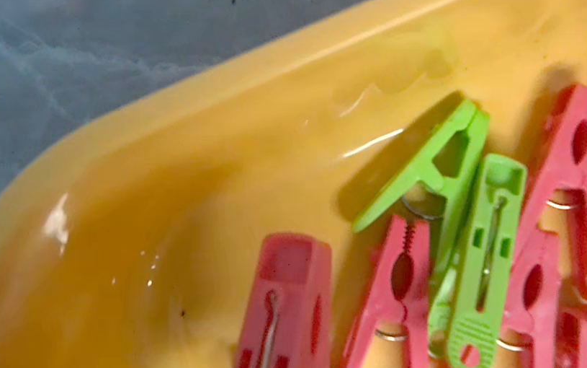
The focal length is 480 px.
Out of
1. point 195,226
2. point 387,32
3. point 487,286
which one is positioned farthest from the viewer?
point 195,226

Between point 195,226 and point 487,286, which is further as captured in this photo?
point 195,226

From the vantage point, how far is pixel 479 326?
0.119 meters

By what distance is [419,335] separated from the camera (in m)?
0.136

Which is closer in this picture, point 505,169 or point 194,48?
point 505,169

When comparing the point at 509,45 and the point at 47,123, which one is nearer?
the point at 509,45

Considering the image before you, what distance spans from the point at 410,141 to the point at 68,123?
105mm

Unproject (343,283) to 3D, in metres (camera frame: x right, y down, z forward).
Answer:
(0.015, 0.028, 0.144)

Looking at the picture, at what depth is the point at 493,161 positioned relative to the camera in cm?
12.6

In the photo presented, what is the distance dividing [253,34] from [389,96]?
0.048 meters

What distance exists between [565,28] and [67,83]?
148 millimetres

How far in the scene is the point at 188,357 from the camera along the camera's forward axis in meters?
0.147

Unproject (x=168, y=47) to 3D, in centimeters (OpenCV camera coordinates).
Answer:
(-3.8, -4.0, 15.3)

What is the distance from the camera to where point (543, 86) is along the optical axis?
13.8cm

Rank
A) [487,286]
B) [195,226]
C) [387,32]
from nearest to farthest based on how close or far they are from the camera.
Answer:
1. [387,32]
2. [487,286]
3. [195,226]

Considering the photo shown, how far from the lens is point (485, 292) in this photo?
122mm

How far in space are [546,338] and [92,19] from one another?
161mm

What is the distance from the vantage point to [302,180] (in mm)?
145

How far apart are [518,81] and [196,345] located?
12.1cm

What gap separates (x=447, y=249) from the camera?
0.426ft

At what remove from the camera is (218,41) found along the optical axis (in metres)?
0.152

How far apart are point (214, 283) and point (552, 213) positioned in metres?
0.101

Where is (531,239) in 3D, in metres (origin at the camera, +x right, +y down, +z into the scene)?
(0.066, 0.014, 0.128)
